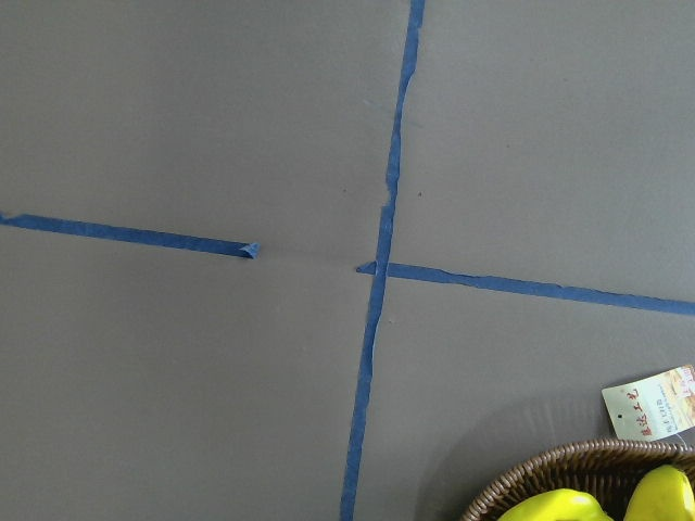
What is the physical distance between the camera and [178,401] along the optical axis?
1.169ft

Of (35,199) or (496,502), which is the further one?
(35,199)

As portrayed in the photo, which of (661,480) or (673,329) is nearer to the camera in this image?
(661,480)

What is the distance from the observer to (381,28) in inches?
14.36

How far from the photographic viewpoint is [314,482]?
36.0 cm

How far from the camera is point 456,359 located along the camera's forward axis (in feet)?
1.197

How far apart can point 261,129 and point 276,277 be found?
107 mm

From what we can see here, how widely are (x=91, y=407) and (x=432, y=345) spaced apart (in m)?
0.246

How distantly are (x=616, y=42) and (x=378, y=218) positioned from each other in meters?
0.221

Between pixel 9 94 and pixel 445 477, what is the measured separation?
41.4 centimetres

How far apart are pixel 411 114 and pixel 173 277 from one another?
20.7cm

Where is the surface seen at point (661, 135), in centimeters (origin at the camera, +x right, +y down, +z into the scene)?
(23.3, -9.2, 37.3)

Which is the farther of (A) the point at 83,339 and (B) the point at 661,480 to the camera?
(A) the point at 83,339

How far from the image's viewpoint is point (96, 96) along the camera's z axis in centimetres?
35.6

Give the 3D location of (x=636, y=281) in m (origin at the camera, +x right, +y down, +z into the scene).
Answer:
(0.213, 0.017, 0.371)

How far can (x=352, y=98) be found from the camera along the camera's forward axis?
0.363 m

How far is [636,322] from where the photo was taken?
0.371 m

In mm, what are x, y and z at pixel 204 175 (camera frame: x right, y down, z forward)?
(-103, -60, 358)

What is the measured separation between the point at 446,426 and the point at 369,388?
0.063 m

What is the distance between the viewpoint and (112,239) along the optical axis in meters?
0.355

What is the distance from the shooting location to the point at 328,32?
0.363 metres
